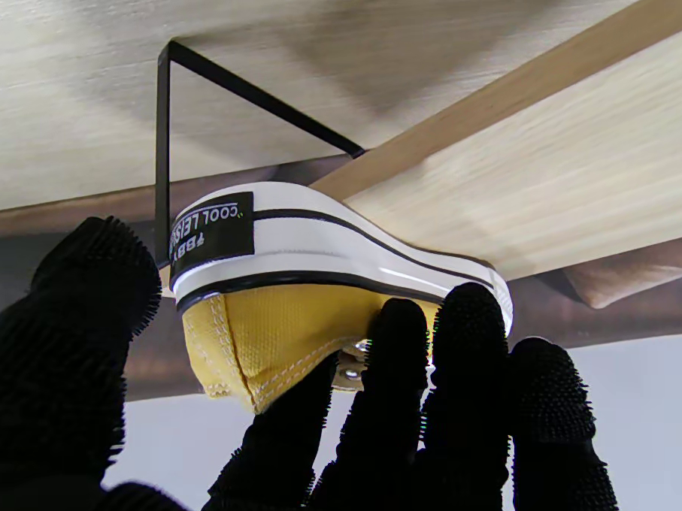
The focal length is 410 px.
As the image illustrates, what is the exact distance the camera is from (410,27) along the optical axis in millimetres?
263

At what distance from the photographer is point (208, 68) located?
27.5 centimetres

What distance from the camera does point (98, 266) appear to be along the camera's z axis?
7.7cm

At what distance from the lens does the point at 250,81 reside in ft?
0.966

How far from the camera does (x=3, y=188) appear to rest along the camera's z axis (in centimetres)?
41.9

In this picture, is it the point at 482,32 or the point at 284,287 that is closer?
the point at 284,287

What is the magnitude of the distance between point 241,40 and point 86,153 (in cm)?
20.6

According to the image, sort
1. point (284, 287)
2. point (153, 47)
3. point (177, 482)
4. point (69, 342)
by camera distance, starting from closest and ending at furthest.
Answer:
point (69, 342) < point (284, 287) < point (153, 47) < point (177, 482)

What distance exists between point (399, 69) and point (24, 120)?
0.959 ft

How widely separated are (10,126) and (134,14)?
0.566 feet

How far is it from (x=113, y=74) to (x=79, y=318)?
0.282 meters

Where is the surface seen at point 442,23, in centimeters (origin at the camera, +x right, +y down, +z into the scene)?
(6.3, -14.3, 26.2)

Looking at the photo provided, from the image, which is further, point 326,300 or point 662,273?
point 662,273

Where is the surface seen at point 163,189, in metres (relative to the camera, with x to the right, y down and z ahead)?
(-0.101, -0.037, 0.235)

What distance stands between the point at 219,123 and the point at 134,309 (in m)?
0.295

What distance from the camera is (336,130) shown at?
35.5 cm

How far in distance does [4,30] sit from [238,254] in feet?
0.855

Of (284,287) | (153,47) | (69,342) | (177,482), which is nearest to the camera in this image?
(69,342)

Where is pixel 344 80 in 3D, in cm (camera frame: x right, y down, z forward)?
(0.3, -12.5, 30.2)

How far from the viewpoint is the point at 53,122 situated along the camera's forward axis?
0.331 metres

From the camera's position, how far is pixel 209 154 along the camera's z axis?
1.268 feet

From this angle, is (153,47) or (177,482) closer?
(153,47)

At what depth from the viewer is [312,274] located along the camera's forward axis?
107 millimetres
